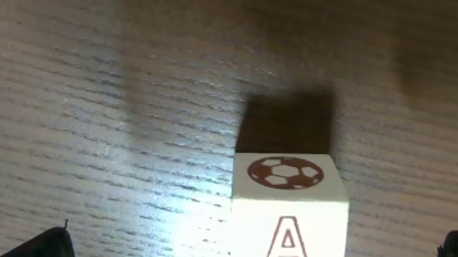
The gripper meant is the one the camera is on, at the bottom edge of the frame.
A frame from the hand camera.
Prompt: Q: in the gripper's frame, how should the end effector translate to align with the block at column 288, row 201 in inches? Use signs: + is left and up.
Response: [-0.3, +0.2]

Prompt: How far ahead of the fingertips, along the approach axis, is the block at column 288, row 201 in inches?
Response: 0.5

